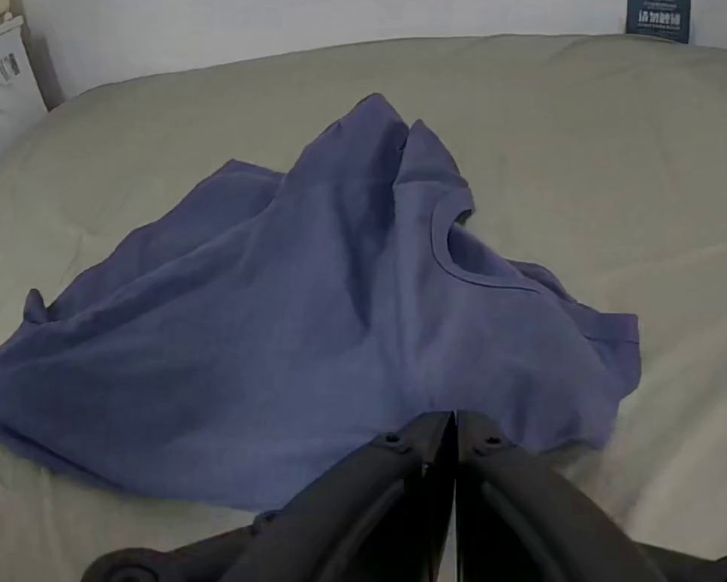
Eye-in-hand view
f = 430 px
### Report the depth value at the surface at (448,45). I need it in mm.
768 mm or so.

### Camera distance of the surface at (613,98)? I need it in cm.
I'd estimate 46.7 cm.

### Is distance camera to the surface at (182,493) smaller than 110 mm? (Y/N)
N.

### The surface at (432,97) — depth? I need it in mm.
Roughly 552 mm from the viewpoint.

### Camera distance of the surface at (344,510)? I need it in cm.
7.2 cm, roughly.

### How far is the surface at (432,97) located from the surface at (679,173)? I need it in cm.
It's about 35.1 cm.

